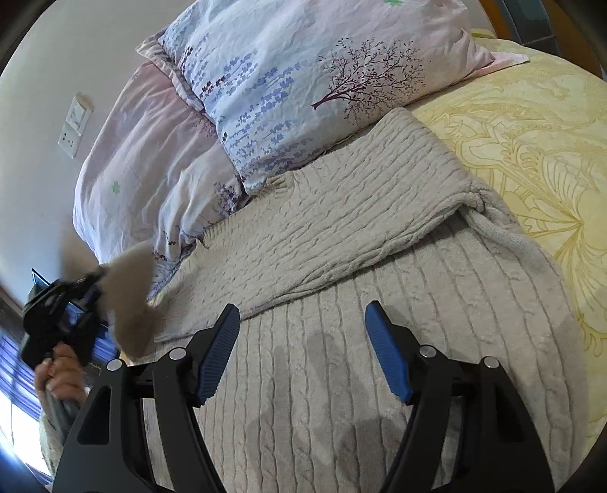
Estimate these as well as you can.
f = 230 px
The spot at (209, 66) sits 23.5 cm from the camera.
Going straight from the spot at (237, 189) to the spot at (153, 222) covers 18.1 cm.
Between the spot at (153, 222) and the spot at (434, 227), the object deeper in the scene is the spot at (153, 222).
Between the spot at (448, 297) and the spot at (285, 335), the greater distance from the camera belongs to the spot at (285, 335).
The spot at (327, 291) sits 15.0 cm from the camera.
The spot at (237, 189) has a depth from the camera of 34.0 cm.
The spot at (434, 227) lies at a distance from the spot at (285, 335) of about 11.6 cm.
